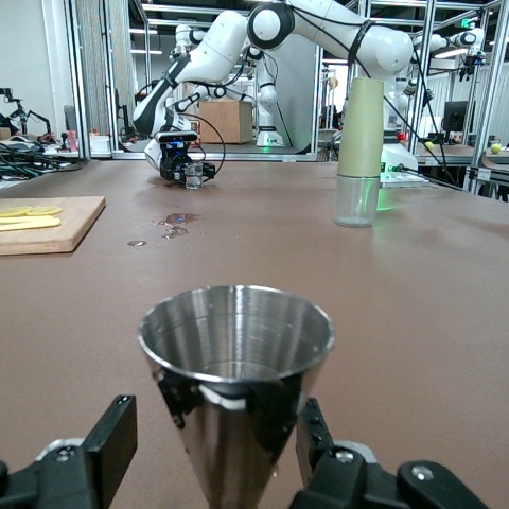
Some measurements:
Query: Distance of the metal cup located at (x=237, y=352) from the gripper fingertips, in millimeters?
Result: about 61 mm
